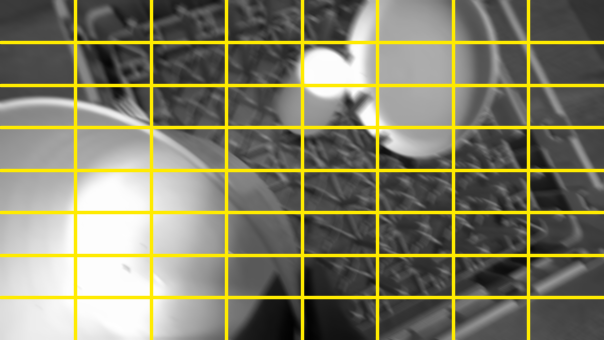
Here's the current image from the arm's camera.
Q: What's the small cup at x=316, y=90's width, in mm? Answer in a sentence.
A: The physical width of the small cup at x=316, y=90 comes out to 64 mm.
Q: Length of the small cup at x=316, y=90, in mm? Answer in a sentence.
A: A ruler laid along the small cup at x=316, y=90 would read about 104 mm.
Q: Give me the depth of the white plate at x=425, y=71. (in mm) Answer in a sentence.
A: The white plate at x=425, y=71 lies at roughly 329 mm from the camera.
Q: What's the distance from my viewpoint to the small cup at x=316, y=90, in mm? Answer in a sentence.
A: In this image, the depth of the small cup at x=316, y=90 is roughly 305 mm.
